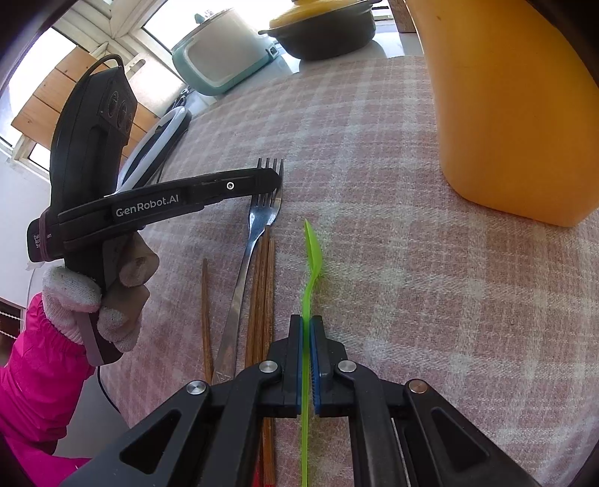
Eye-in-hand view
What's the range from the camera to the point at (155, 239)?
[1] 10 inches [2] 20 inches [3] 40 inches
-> [1] 10 inches
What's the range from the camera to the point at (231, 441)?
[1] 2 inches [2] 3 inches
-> [1] 2 inches
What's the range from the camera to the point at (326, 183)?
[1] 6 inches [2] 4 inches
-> [1] 6 inches
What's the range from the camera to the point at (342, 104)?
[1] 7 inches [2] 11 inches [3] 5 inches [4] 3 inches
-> [1] 7 inches
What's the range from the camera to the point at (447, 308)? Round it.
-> 4 inches.
